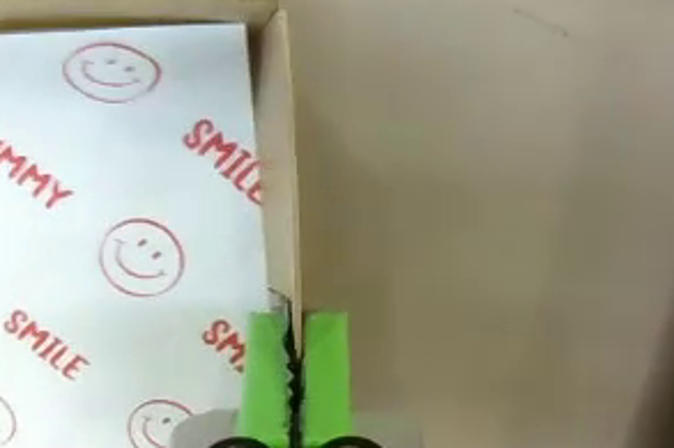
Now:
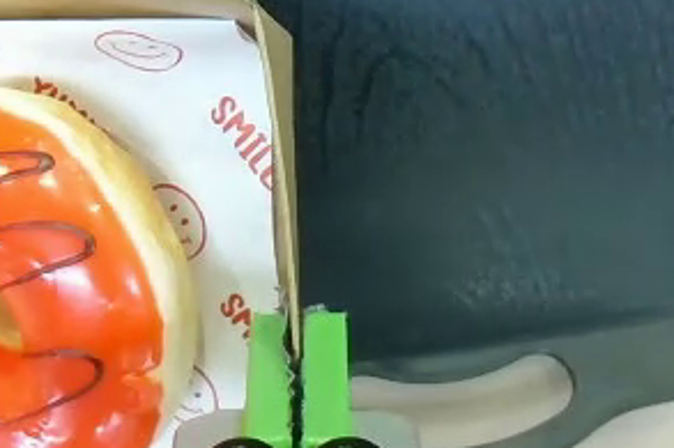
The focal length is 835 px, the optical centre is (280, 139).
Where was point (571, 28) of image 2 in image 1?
out of view
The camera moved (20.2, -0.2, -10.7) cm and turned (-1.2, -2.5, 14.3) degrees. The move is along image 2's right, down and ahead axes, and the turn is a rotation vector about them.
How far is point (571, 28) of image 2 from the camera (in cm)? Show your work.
Match in image 1: out of view, so can't triangulate
Estimated depth ≈ 24.5 cm
